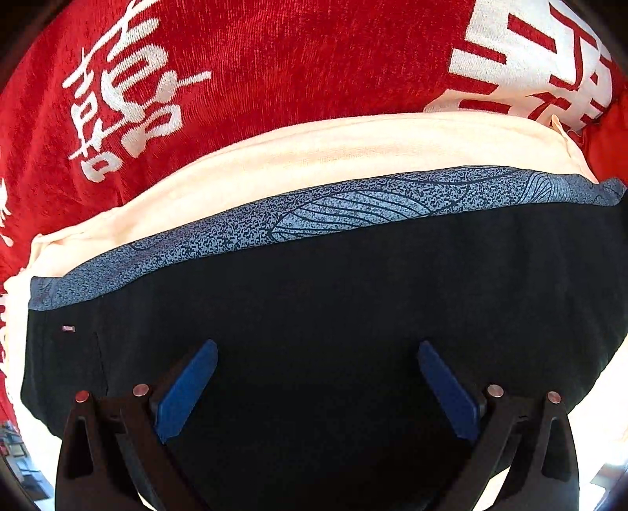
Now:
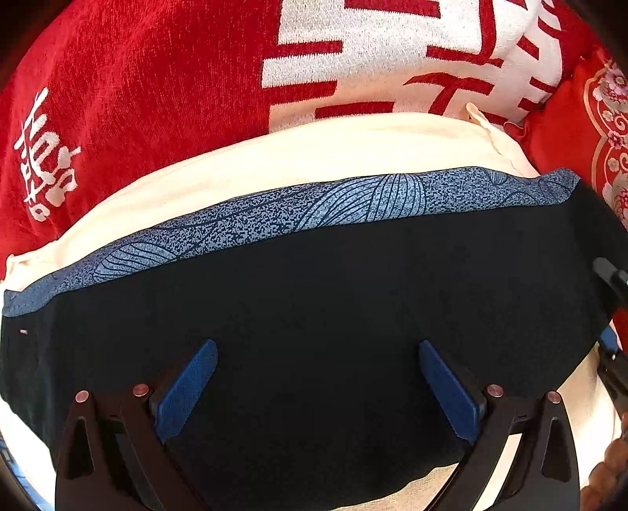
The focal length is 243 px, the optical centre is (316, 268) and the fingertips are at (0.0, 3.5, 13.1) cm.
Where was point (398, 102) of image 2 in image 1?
[513, 107]
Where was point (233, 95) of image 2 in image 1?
[422, 69]
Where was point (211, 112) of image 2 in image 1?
[393, 76]
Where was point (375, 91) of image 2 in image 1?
[508, 97]
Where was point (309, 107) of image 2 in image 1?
[463, 97]
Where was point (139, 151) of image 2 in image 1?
[290, 96]
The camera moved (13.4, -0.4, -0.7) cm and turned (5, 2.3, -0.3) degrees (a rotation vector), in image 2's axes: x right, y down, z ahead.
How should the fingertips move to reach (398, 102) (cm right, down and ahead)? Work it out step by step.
Match in image 1: (513, 107)
Lens distortion: too large to triangulate
Depth by eye ≈ 18.1 cm
Right of the camera ≈ 7.8 cm
Down from the camera ≈ -15.7 cm
Offset = (right, down, depth) - fingertips = (7.8, -15.7, 18.1) - (0.0, 3.5, 13.1) = (7.8, -19.2, 5.0) cm
Is that point where the fingertips would close? no
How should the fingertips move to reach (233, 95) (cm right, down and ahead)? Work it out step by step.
Match in image 1: (422, 69)
Lens distortion: too large to triangulate
Depth by eye ≈ 14.1 cm
Right of the camera ≈ -6.2 cm
Down from the camera ≈ -13.0 cm
Offset = (right, down, depth) - fingertips = (-6.2, -13.0, 14.1) - (0.0, 3.5, 13.1) = (-6.2, -16.5, 1.0) cm
Is that point where the fingertips would close? no
